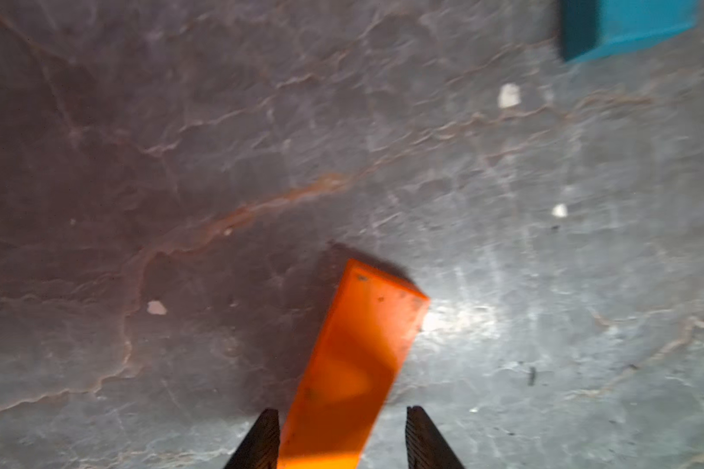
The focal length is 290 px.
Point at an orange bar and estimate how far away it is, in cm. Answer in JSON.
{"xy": [378, 307], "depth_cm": 9.6}
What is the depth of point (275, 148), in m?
0.099
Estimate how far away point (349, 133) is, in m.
0.099
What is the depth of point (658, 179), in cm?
10.9
